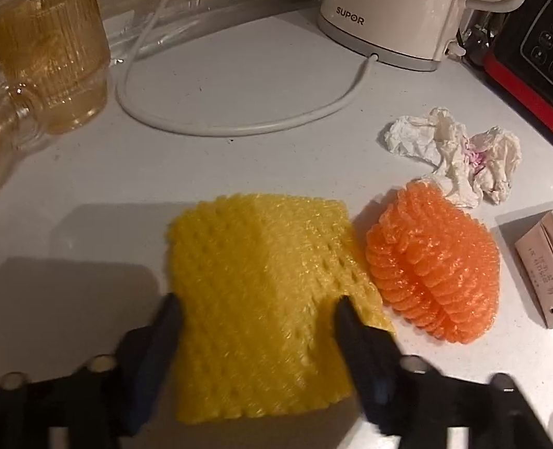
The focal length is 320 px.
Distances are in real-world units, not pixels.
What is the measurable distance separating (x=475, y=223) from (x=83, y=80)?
9.65 inches

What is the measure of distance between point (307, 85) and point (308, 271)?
16.0 cm

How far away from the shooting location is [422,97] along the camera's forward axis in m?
0.245

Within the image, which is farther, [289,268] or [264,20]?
[264,20]

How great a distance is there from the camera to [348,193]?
0.171 meters

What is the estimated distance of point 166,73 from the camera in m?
0.218

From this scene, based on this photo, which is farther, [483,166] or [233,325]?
[483,166]

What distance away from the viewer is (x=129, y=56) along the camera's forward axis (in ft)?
0.724

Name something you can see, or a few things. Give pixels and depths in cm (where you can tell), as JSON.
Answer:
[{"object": "crumpled white tissue", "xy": [454, 154], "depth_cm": 18.5}, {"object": "square yellow foam fruit net", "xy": [262, 298]}, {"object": "orange foam fruit net", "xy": [433, 263]}, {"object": "white countertop", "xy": [65, 211], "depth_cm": 14.4}]

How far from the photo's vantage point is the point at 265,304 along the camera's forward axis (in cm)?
11.2

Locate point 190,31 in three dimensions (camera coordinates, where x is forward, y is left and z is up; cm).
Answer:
(25.4, 7.8, 18.2)

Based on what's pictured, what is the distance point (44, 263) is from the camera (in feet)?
0.415

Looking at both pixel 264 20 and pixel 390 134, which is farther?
pixel 264 20

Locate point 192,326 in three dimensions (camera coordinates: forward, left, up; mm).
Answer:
(110, 30, -37)

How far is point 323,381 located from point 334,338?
1.6 cm

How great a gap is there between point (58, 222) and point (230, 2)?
10.77 inches

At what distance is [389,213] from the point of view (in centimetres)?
12.7

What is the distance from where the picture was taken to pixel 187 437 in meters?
0.098
